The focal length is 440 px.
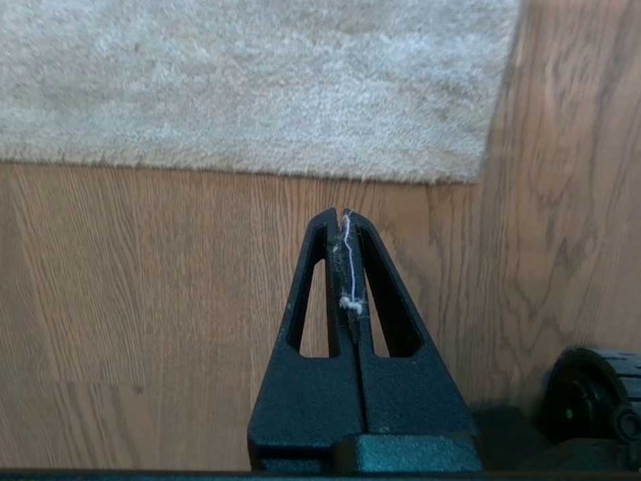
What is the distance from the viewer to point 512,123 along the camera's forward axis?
0.436 metres

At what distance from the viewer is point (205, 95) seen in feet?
1.345

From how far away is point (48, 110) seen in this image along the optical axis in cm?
41.2

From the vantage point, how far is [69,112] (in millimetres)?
413

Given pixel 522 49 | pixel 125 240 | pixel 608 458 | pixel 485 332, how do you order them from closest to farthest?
pixel 608 458 → pixel 522 49 → pixel 125 240 → pixel 485 332

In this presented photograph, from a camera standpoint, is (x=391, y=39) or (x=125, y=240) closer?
(x=391, y=39)

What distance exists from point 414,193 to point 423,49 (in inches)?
5.45

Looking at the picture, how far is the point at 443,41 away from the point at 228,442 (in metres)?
0.540

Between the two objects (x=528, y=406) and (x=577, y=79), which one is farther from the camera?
(x=528, y=406)

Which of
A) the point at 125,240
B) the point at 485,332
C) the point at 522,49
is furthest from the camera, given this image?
the point at 485,332

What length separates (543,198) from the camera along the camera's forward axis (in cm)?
46.4

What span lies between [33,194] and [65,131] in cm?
8.7

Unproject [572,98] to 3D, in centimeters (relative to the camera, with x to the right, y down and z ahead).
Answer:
(24.3, -13.7, 42.8)

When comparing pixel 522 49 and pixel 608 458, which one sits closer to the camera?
pixel 608 458

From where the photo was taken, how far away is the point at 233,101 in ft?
1.351

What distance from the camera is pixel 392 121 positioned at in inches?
16.16

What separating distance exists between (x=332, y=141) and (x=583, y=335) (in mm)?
382

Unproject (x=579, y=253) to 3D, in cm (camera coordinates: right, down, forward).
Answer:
(28.5, 1.5, 48.7)

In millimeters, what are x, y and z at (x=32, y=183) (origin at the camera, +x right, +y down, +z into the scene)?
(-308, -61, 448)

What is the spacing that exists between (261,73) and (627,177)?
1.265 ft

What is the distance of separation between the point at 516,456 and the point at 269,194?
1.184 ft

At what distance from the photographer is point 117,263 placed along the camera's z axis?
481mm

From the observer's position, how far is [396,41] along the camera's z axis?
1.299 feet
